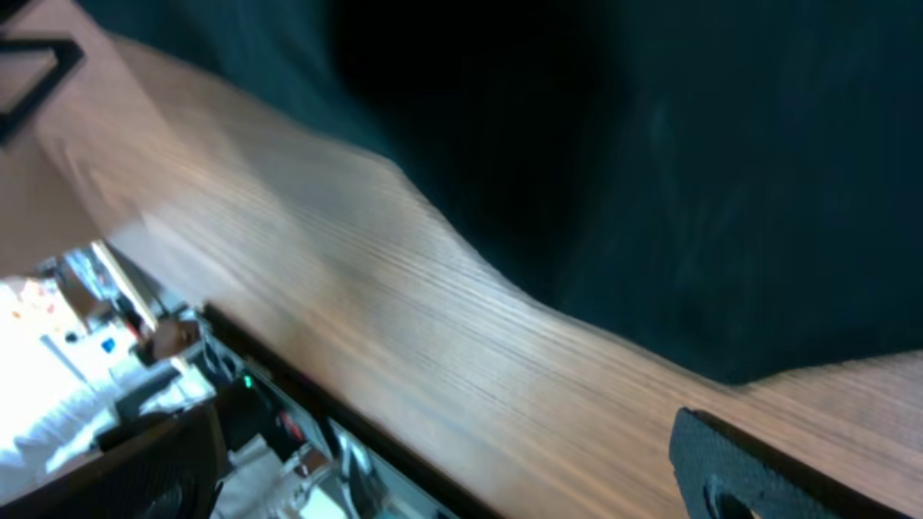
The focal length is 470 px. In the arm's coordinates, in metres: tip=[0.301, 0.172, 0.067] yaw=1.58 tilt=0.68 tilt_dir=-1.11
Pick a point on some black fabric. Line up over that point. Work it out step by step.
Black fabric: pixel (648, 172)
Going straight down, the gripper lands at: (609, 237)
Offset right in the picture ≈ 0.005 m
Offset up in the picture ≈ 0.025 m
Picture right, in the arm's axes = (cos(yaw), sin(yaw)) = (cos(1.58), sin(1.58)) = (-0.009, 1.000)
Picture up, in the arm's axes = (-sin(yaw), cos(yaw)) = (-1.000, -0.009)
Move = offset right × picture right + offset up × picture up = 0.005 × (-0.009, 1.000) + 0.025 × (-1.000, -0.009) = (-0.025, 0.005) m
New position = tip + move = (0.301, 0.172) + (-0.025, 0.005) = (0.276, 0.177) m
Length of the move = √((-0.025)² + 0.005²) = 0.025 m
Lined up before the move (within 0.02 m)? 0.025 ≥ 0.02, so no
